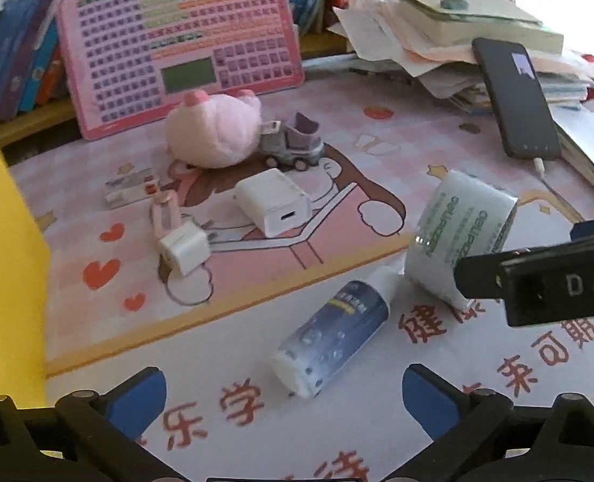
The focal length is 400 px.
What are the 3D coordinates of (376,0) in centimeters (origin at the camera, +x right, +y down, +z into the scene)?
(13.1, -39.9, 56.7)

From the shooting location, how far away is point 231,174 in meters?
0.381

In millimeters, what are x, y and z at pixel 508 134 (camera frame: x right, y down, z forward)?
(222, -115, 370)

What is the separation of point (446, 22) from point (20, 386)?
1.774ft

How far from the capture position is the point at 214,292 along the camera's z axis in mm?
274

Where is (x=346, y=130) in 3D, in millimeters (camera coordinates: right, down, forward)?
(56, -125, 437)

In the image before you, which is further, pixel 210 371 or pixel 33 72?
pixel 33 72

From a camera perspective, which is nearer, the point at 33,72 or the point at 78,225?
the point at 78,225

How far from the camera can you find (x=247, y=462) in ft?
0.613

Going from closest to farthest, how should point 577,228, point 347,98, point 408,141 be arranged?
point 577,228, point 408,141, point 347,98

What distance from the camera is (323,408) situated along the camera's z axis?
0.209 m

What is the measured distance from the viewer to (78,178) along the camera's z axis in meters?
0.407

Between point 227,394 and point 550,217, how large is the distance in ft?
1.033

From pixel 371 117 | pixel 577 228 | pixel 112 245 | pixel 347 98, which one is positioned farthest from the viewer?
pixel 347 98

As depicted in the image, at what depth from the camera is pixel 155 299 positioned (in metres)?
0.272

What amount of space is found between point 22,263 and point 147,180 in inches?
5.80

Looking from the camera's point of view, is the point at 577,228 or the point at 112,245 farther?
the point at 112,245

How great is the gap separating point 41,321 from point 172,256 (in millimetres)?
116

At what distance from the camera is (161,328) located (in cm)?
25.3

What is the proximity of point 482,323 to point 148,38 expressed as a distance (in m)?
0.500

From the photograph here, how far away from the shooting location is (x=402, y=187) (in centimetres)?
35.4

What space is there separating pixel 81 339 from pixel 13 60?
478 millimetres

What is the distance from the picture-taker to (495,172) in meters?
0.371
